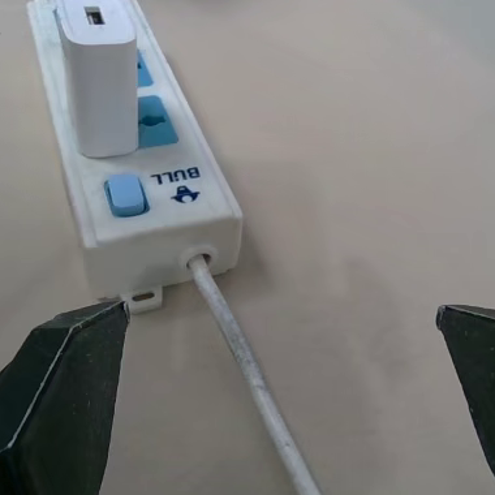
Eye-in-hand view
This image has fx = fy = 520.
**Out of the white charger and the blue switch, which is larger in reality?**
The white charger

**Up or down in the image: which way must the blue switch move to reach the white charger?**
Up

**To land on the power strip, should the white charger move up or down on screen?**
Down

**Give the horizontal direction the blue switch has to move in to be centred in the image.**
Right

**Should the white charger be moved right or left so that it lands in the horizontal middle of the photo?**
Right

